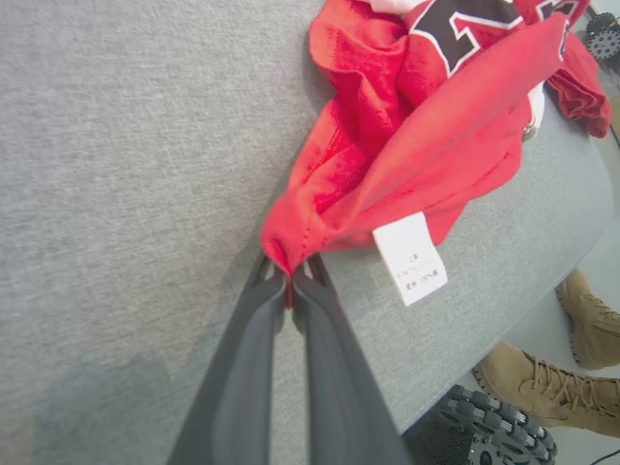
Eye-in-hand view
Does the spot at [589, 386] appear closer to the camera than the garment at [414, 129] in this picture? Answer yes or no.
no
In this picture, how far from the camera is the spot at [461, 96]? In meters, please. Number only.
0.130
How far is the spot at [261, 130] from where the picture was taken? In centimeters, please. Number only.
15.4
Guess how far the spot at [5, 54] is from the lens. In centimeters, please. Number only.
10.3
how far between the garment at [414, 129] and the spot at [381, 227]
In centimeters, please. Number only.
4.0
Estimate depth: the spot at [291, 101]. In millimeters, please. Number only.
169
